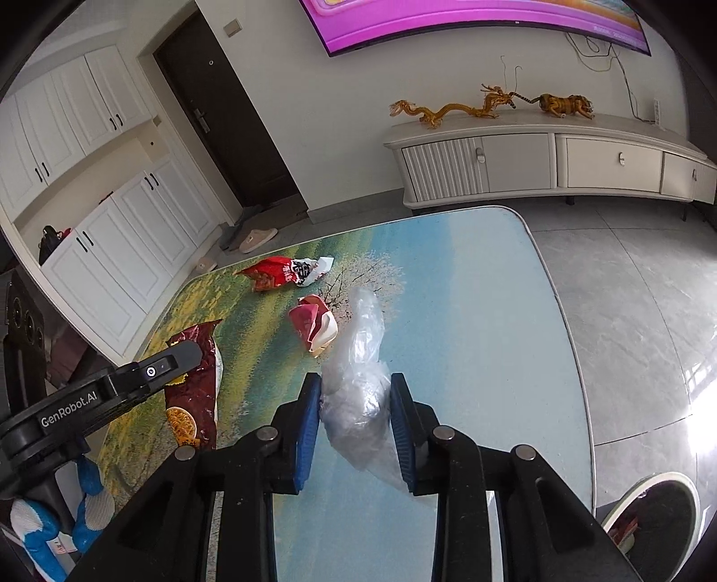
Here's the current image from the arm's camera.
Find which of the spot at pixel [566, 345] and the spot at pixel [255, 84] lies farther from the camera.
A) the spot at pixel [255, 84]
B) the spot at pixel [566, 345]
A
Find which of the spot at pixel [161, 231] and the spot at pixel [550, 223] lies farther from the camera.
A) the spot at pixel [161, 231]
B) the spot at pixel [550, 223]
A
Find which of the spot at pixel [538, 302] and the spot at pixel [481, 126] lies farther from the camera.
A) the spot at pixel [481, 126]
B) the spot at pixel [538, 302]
A
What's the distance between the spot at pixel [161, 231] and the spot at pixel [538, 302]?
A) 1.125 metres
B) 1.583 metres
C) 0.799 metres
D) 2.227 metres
D
